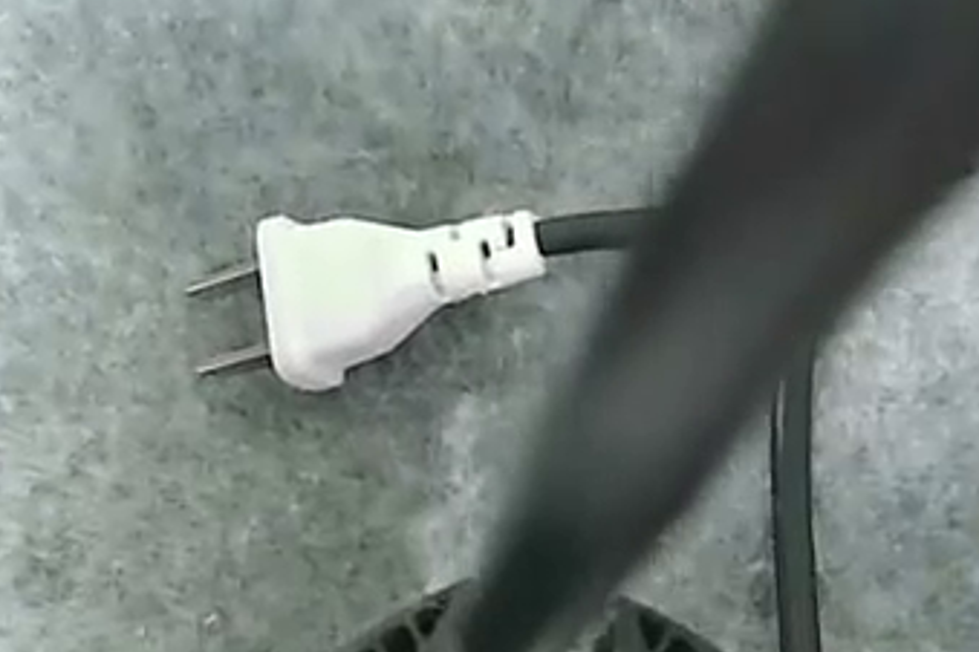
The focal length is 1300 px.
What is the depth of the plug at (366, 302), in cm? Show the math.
Actual size ≈ 1.8 cm
Opposite edges: (365, 221), (368, 359)
Apparent size = √((368 − 365)² + (359 − 221)²) = 138 px
Distance from the camera = focal length × actual size / apparent size = 1300 × 1.8 / 138 = 17.0 cm
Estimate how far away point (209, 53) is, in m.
0.190
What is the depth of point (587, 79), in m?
0.182
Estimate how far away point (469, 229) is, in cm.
17.4
